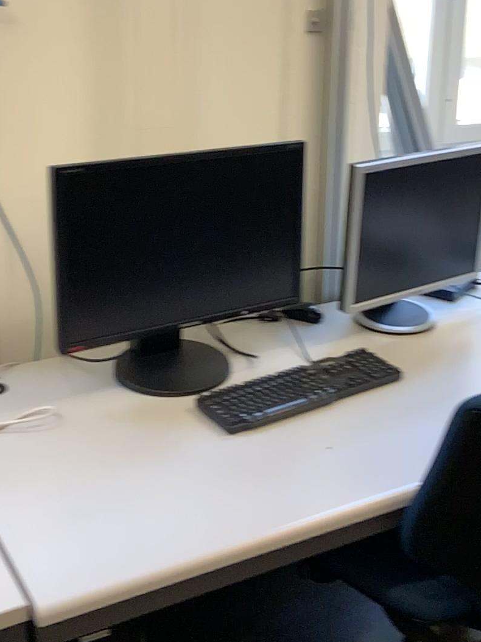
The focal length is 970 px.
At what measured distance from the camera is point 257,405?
1.91m

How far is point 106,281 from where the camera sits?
1.88 m

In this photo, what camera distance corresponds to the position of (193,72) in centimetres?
218

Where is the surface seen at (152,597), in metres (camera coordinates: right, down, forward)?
(-0.13, 0.40, 1.49)

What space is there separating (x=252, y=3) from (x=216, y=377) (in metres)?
0.89

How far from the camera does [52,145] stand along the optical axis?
211cm

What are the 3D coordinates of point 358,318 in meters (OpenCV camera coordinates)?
(0.28, -0.01, 2.31)

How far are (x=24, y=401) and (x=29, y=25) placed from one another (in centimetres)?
77

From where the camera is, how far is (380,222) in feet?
7.28

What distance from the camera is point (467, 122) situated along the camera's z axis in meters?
3.31

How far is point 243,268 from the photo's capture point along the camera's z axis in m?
2.04

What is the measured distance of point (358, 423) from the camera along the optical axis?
188 centimetres

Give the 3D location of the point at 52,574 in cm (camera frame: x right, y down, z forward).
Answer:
(-27, 36, 143)

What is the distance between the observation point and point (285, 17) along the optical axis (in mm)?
2259
